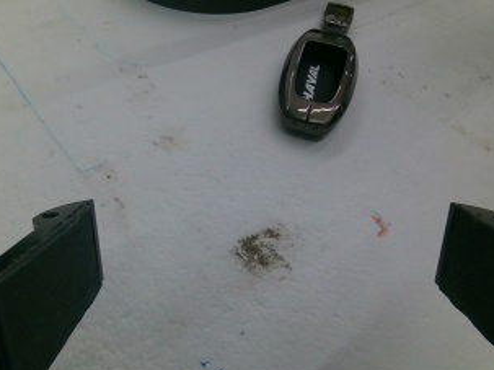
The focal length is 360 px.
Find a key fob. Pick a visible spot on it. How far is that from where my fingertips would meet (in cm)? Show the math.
Where the fingertips would meet: at (263, 219), depth: about 11.4 cm
Key fob: at (320, 67), depth: about 20.6 cm
Forward = object depth - fingertip depth = 20.6 - 11.4 = 9.2 cm
Right of the fingertips: about 4.1 cm
Down from the fingertips: about -8.2 cm
Straight-line distance = sqrt(forward^2 + right^2 + down^2) = sqrt(9.2^2 + 4.1^2 + (-8.2)^2) = 13.0 cm
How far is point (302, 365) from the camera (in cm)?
12.2
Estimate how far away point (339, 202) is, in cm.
16.5
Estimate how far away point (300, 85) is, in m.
0.194
